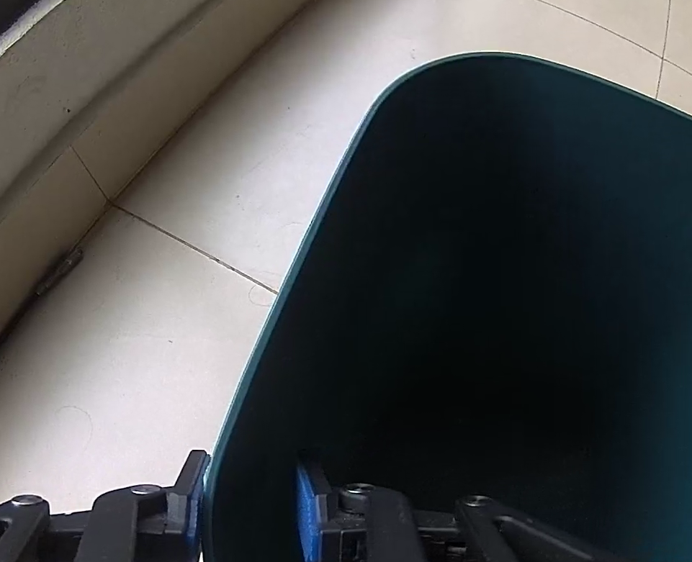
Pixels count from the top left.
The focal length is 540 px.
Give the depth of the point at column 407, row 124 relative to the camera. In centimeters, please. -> roughly 18.4 cm
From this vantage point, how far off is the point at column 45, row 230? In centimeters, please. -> roughly 45.1 cm
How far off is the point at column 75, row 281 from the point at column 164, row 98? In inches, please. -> roughly 8.4 in
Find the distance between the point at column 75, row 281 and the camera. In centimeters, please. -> roughly 46.3 cm
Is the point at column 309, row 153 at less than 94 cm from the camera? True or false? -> true
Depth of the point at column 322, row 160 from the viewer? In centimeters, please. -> roughly 51.6 cm
